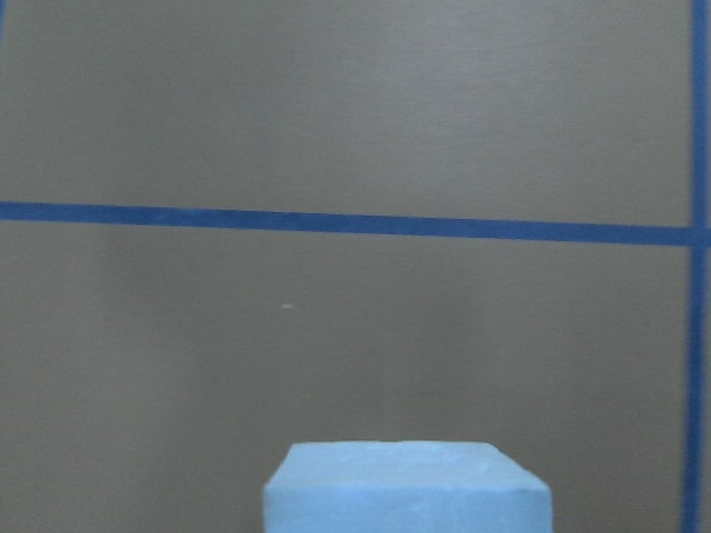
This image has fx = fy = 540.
[request] Find the depth of point (25, 220).
A. 11.3 inches
B. 5.3 inches
[reply] A
[request] i need the depth for point (284, 152)
A. 24.1 inches
B. 11.5 inches
C. 50.5 inches
[reply] B
[request] What's the straight distance from point (703, 275) over to point (630, 47)?
A. 2.1 inches
B. 8.3 inches
C. 5.2 inches
D. 3.3 inches
[reply] C
[request] Estimate, in the real 3D scene, the distance from point (284, 152) to point (675, 137).
A. 8.5 inches
B. 5.4 inches
C. 20.8 inches
D. 13.3 inches
[reply] A
[request] Judge whether point (675, 137) lies more than 20 inches away from the camera.
A. Yes
B. No
[reply] B
